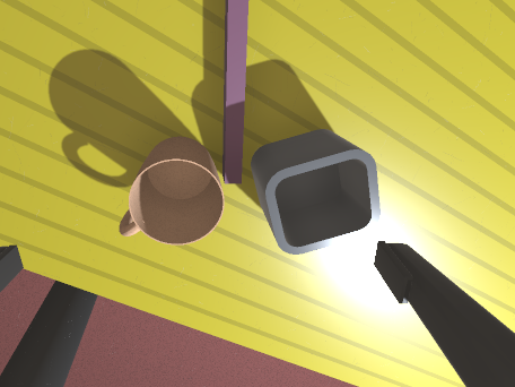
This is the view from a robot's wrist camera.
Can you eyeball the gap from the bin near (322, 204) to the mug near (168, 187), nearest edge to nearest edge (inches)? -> roughly 1.4in
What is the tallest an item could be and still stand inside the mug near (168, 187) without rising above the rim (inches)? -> roughly 3.3in
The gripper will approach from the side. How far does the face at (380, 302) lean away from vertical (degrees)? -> roughly 90°
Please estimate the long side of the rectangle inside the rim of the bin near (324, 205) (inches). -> roughly 3.2in
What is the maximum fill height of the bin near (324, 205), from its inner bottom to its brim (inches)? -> roughly 2.7in
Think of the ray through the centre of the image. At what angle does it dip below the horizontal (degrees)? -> roughly 64°
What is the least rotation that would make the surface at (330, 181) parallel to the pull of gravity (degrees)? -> roughly 90°
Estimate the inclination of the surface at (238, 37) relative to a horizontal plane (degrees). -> roughly 0°
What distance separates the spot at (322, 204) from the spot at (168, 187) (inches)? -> roughly 6.6in
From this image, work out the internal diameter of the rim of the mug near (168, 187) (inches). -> roughly 2.9in
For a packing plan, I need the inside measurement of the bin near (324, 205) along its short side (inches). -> roughly 2.8in
